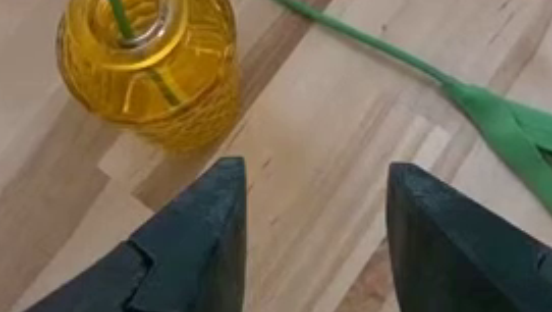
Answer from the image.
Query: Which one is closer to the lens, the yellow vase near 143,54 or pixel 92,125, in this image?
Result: yellow vase near 143,54
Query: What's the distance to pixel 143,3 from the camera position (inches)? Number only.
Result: 9.6
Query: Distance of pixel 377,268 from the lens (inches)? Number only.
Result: 12.0
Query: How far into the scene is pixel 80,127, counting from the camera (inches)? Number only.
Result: 13.1
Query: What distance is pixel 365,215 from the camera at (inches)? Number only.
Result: 12.3
